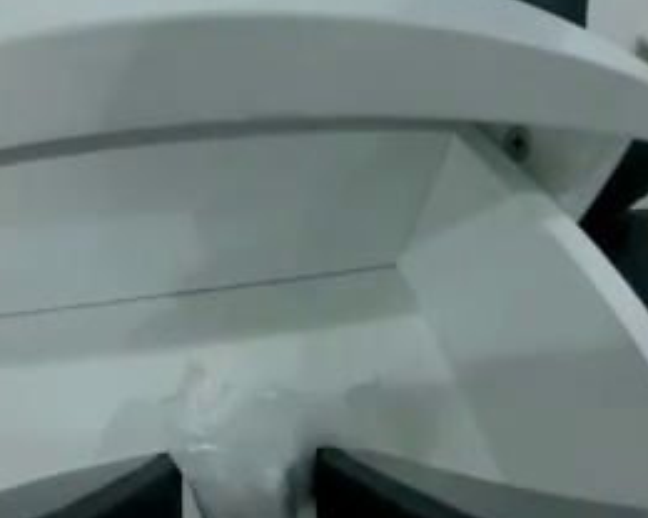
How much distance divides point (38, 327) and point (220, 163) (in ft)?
0.36

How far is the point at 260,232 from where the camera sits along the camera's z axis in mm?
151

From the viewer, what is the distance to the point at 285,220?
15.1 centimetres

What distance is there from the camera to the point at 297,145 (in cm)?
12.6

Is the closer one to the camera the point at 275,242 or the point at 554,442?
the point at 554,442

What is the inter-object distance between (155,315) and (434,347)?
12.7 cm

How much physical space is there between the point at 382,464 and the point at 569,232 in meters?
0.09

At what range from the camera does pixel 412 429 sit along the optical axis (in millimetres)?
143

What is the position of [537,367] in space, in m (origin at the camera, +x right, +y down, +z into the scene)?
(0.073, 0.035, 0.119)

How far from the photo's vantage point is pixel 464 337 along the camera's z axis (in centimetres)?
15.4

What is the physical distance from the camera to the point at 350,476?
0.08 m

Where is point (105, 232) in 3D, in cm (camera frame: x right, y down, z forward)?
(-8.0, -1.1, 12.3)

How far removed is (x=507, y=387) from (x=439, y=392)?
1.22 inches

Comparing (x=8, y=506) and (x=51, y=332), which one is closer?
(x=8, y=506)

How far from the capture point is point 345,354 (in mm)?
159

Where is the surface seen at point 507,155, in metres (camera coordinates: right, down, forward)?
(0.069, -0.039, 0.137)

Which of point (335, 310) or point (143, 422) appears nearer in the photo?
point (143, 422)

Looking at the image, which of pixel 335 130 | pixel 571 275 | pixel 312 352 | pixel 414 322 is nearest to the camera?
pixel 571 275

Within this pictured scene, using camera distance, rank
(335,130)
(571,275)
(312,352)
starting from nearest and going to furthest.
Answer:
(571,275), (335,130), (312,352)

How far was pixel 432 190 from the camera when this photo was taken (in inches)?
6.46

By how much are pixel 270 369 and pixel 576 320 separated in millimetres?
110

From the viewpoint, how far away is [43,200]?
0.10 metres

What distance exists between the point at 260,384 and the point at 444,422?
78mm
